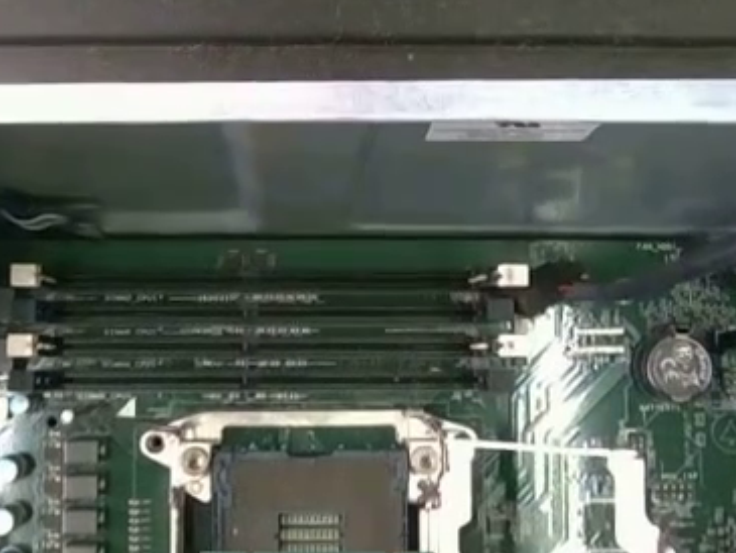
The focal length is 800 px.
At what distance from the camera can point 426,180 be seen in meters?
0.184

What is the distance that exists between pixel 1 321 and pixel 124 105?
0.522 feet

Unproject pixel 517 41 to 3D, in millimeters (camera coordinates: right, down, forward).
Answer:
(19, -30, 106)

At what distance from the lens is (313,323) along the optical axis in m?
0.245

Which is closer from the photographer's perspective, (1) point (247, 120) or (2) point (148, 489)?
(1) point (247, 120)

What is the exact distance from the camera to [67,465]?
0.758 feet

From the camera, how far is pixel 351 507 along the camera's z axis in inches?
9.43

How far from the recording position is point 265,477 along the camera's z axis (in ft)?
0.780

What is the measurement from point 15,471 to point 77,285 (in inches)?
2.29

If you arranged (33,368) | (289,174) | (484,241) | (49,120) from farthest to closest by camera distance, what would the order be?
(484,241), (33,368), (289,174), (49,120)

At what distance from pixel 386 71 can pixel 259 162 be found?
6.3 centimetres

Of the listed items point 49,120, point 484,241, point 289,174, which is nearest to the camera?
point 49,120

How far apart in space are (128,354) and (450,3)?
0.552 feet

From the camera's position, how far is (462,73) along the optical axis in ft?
0.345

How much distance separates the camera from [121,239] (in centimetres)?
24.3

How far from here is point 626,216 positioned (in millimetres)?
230

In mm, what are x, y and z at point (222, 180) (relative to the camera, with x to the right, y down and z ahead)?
(-33, -22, 178)

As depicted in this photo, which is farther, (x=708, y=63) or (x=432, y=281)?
(x=432, y=281)

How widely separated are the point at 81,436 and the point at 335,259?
95 millimetres

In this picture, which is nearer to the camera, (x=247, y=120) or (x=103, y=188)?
(x=247, y=120)

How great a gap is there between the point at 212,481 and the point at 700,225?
0.164 m

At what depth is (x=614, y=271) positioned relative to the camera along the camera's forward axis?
0.259 m

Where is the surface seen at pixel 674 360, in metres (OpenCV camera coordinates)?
(0.093, 0.026, 0.252)
